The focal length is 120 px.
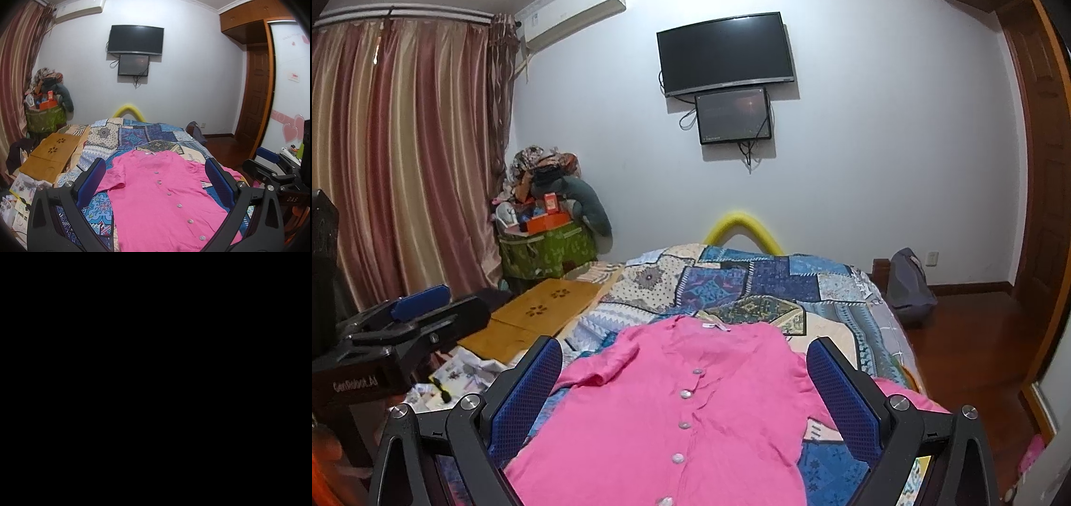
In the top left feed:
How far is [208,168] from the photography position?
0.102 meters

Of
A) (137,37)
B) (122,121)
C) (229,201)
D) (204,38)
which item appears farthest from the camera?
(204,38)

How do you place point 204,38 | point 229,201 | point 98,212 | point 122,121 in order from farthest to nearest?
point 204,38 → point 122,121 → point 98,212 → point 229,201

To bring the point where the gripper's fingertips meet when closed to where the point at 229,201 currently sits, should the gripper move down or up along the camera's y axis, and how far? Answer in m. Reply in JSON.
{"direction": "down", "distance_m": 0.019}

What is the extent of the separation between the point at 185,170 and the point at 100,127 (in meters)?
0.667

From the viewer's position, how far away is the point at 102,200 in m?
0.270

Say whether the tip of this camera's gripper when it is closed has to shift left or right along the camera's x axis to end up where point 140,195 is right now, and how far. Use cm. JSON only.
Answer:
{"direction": "left", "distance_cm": 4.6}

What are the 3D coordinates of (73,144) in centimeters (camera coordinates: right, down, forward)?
(-57.5, 13.8, 67.7)

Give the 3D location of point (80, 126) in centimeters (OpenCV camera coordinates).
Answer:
(-74.5, 1.9, 99.9)

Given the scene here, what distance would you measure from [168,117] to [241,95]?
5.357ft

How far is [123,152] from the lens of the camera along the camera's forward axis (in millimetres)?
579

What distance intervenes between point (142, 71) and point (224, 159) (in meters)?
1.719

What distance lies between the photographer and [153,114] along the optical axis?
1770 mm

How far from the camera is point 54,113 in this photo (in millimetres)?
1118

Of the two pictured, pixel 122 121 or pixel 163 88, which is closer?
pixel 122 121

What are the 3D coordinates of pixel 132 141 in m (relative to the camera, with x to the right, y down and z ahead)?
(-0.151, 0.104, 0.760)

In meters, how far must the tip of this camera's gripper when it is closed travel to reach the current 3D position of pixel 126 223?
0.220

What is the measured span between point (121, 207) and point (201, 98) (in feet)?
6.237

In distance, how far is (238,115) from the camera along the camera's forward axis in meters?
2.049

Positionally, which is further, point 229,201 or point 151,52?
point 151,52

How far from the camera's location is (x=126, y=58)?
133.8cm

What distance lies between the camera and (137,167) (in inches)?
17.77

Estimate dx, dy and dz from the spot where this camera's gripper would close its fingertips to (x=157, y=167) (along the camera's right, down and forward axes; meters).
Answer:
(0.006, 0.140, 0.340)

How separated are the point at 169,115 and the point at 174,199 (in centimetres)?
157.0

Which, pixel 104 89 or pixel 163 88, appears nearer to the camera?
pixel 104 89

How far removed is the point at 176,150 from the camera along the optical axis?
2.001ft

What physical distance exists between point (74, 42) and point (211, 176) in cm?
205.8
